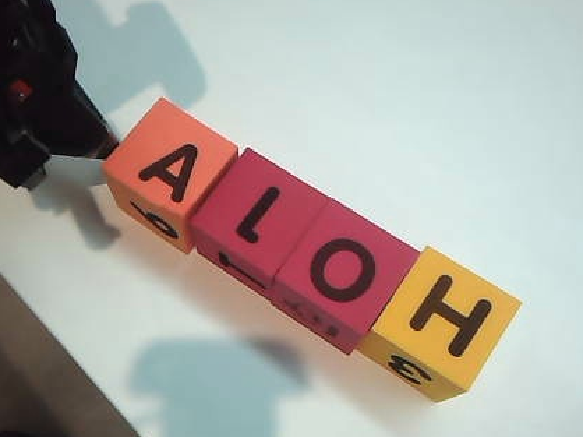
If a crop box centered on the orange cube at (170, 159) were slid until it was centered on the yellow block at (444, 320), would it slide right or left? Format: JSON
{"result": "right"}
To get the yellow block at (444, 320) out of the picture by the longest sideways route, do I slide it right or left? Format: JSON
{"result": "left"}
